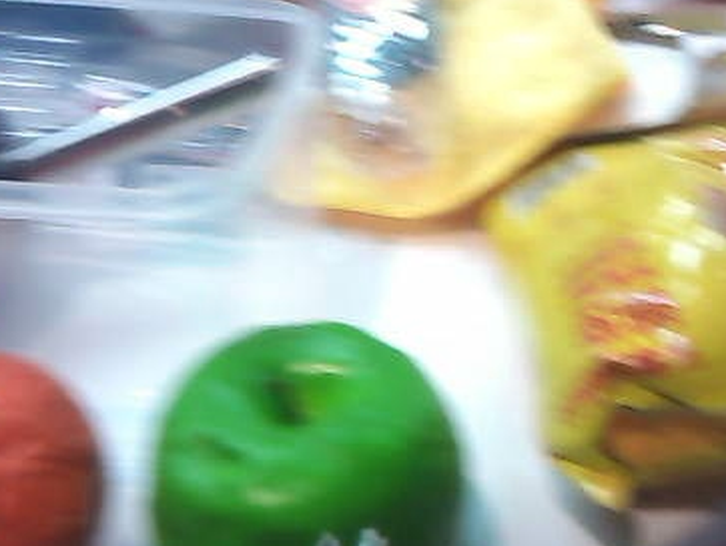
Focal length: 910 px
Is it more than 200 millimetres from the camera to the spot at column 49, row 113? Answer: yes
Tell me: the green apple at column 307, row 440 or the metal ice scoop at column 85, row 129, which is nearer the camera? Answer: green apple
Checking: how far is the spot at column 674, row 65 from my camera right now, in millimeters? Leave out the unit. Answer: 387
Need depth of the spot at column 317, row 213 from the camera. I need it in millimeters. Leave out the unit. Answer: 399
